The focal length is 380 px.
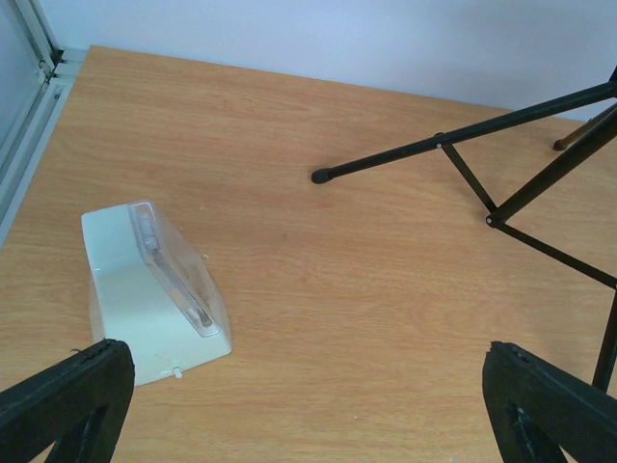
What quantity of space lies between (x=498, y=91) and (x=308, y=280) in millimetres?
444

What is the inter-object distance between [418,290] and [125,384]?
0.387m

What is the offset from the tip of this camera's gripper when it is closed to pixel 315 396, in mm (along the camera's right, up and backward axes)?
(9, -128, -267)

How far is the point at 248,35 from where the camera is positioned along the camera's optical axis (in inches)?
20.30

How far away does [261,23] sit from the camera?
501 mm

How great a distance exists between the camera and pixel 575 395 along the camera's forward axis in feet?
0.211

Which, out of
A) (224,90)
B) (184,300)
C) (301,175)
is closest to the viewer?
(184,300)

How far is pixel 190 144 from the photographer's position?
0.476m

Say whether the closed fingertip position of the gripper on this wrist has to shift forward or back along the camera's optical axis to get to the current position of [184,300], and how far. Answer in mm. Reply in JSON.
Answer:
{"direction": "forward", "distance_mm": 156}

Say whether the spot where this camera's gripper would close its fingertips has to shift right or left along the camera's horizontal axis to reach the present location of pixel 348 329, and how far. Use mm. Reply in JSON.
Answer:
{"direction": "right", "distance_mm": 45}

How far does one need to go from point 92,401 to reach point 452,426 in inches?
15.14

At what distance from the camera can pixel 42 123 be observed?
473 mm

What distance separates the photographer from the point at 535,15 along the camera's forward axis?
1.596 feet

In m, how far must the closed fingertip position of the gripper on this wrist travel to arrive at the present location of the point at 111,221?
0.150

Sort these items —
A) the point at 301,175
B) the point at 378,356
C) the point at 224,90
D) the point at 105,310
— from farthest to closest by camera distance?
the point at 224,90
the point at 301,175
the point at 378,356
the point at 105,310

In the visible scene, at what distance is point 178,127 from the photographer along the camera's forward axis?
0.485m

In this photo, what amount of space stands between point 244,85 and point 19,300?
379mm

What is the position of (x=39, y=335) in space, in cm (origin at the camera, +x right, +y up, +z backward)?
(-24.6, -9.8, -34.4)

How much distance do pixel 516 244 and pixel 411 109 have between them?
25.0 centimetres

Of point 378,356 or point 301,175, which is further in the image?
point 301,175

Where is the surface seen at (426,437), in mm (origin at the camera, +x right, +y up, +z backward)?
(117, -202, -362)

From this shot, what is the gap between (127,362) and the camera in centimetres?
9.4

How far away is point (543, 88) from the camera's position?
0.586 m

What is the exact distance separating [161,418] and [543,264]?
477mm

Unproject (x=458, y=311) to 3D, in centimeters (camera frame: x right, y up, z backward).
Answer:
(17.6, -9.5, -43.2)

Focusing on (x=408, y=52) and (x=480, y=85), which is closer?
(x=408, y=52)

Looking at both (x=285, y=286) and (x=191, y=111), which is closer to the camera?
(x=285, y=286)
